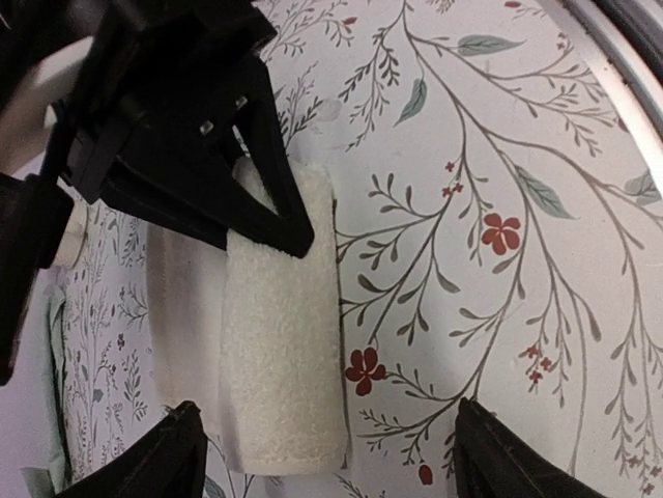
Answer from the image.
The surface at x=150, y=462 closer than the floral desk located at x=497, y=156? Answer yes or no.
yes
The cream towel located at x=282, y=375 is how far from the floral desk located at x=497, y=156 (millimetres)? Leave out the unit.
117
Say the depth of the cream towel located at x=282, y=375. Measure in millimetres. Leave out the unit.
119
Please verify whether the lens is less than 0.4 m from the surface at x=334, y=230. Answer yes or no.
yes
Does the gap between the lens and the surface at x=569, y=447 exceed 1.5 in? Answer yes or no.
yes
